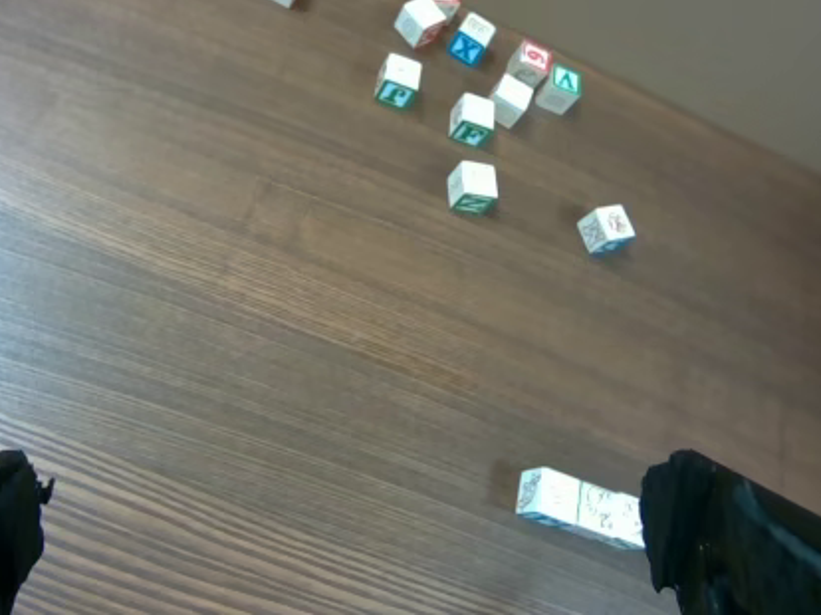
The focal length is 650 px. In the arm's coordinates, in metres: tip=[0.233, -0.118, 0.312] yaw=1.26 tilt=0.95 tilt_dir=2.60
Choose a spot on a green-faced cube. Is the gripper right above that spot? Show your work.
Green-faced cube: pixel (472, 179)
Going straight down, the gripper lands at: (178, 550)
Offset right in the picture ≈ 0.194 m
Offset up in the picture ≈ 0.278 m
Picture right, in the arm's axes = (cos(yaw), sin(yaw)) = (cos(1.26), sin(1.26)) = (0.306, 0.952)
Picture up, in the arm's axes = (-sin(yaw), cos(yaw)) = (-0.952, 0.306)
Move = offset right × picture right + offset up × picture up = 0.194 × (0.306, 0.952) + 0.278 × (-0.952, 0.306) = (-0.205, 0.270) m
Goal = tip + move = (0.233, -0.118) + (-0.205, 0.270) = (0.028, 0.152) m
Length of the move = √((-0.205)² + 0.270²) = 0.339 m
Lined up (within 0.02 m)? 0.339 ≥ 0.02, so no
